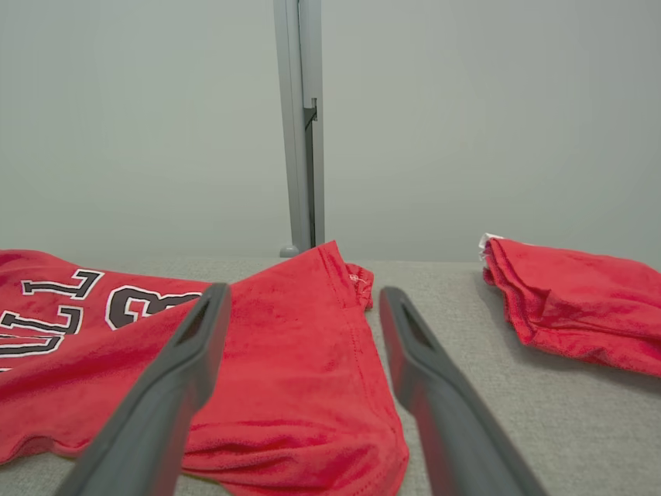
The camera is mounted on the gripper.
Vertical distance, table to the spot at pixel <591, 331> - 2.6 centimetres
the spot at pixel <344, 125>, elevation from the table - 8.4 centimetres
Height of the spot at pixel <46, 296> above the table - 3.1 centimetres
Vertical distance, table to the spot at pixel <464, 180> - 0.0 centimetres
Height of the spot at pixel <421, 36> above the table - 20.3 centimetres
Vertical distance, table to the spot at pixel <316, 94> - 12.9 centimetres
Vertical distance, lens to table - 18.7 centimetres
